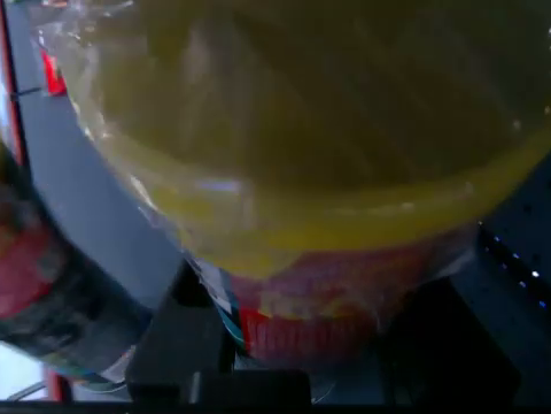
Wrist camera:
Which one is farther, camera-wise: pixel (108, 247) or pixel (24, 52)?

pixel (24, 52)

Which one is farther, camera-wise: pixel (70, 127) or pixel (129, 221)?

pixel (70, 127)

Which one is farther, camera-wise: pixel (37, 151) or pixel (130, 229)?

pixel (37, 151)

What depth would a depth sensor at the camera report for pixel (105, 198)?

0.381 m

